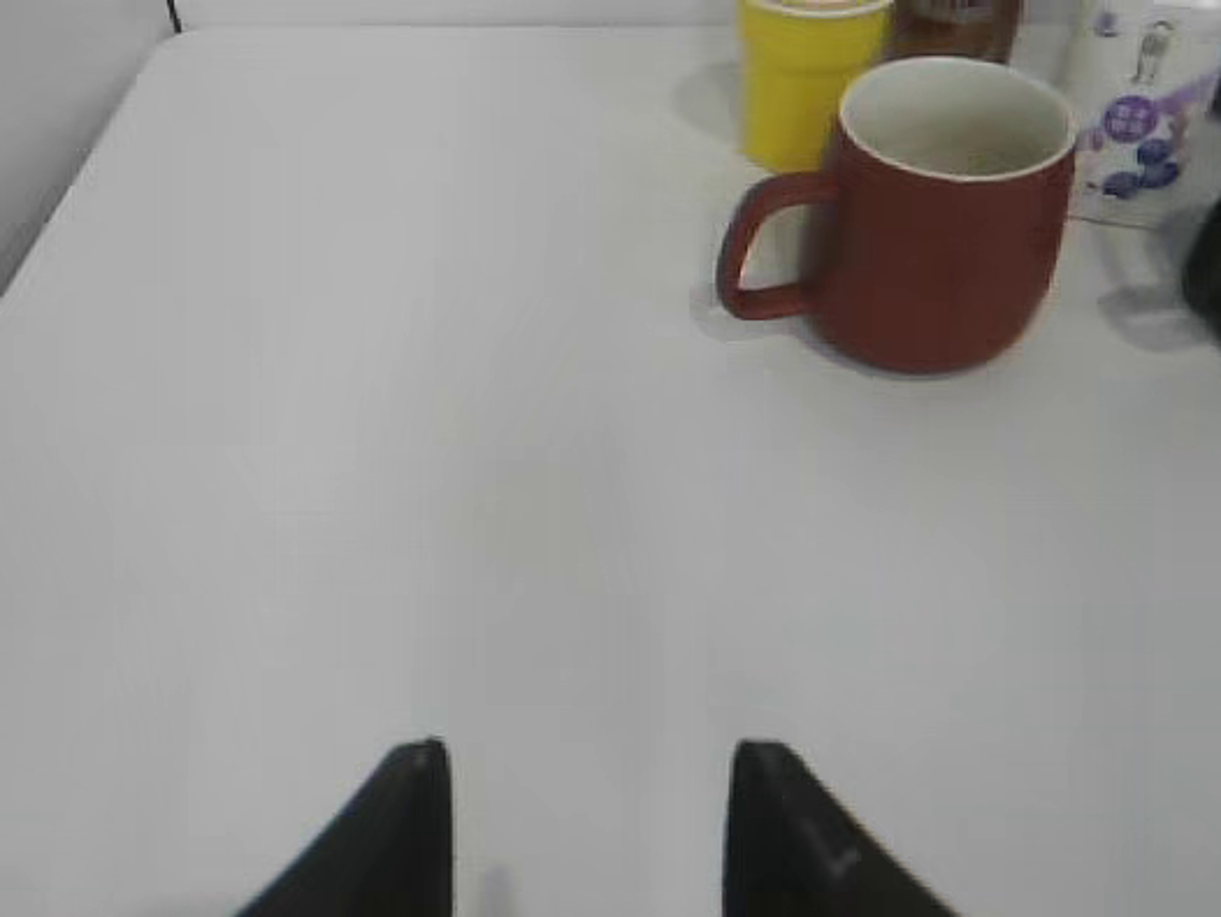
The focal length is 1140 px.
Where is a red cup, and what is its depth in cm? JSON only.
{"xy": [943, 184], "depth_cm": 36.6}
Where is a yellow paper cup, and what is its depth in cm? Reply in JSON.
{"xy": [804, 47], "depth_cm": 46.0}
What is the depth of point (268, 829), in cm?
30.7
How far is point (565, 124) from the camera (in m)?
0.541
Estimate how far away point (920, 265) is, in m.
0.389
